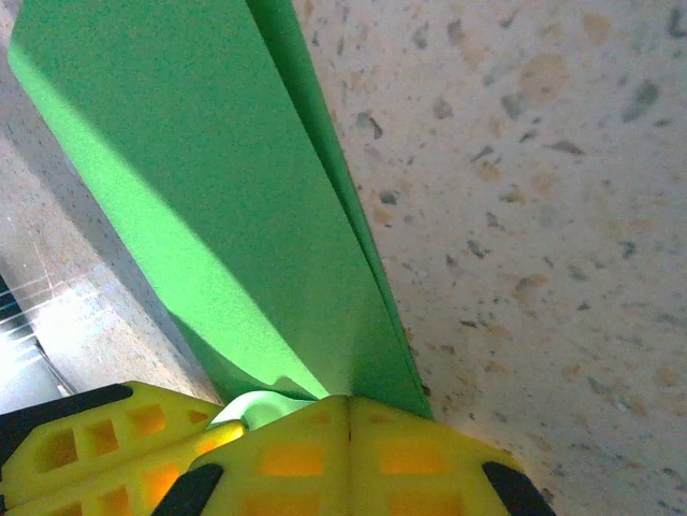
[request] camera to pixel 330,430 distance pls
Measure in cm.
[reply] 7.4 cm
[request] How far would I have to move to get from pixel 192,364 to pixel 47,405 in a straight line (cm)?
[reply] 4.6 cm
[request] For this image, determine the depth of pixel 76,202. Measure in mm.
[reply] 168 mm
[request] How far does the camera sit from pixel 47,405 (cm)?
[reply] 12.4 cm
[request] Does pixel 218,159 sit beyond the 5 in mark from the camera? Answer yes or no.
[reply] no
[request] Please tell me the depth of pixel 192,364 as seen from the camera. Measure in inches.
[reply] 6.2 in
